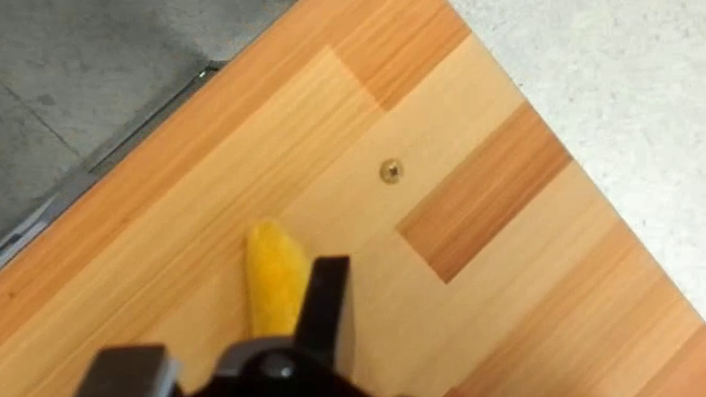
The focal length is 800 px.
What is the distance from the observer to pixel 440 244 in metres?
0.289

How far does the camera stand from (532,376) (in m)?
0.311

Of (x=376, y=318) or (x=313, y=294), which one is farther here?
(x=376, y=318)

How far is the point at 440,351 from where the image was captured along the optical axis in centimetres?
30.2

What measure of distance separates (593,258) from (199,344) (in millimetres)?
150

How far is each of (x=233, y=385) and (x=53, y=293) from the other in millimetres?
177

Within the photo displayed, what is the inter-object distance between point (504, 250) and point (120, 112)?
0.595m

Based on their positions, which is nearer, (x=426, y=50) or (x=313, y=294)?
(x=313, y=294)

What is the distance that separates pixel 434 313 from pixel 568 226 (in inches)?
2.40

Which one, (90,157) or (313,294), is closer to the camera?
(313,294)

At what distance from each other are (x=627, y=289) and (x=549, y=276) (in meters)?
0.034

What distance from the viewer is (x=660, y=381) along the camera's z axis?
320mm

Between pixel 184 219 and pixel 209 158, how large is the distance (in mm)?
22

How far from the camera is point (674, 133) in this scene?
983 millimetres

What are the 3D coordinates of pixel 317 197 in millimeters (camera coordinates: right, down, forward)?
(-12, 0, 284)

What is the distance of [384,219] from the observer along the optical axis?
0.932 ft

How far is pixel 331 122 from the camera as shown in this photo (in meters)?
0.276

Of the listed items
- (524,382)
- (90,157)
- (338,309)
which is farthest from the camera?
(90,157)

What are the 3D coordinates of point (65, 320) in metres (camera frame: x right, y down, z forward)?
(-0.094, 0.040, 0.275)

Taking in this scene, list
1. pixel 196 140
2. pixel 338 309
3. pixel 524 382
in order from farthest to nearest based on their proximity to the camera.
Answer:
pixel 524 382 > pixel 196 140 > pixel 338 309

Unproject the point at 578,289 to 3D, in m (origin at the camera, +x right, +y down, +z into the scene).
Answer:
(0.088, 0.036, 0.305)

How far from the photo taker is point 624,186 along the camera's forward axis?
0.979 metres

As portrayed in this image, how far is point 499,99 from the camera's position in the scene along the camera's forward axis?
287 millimetres
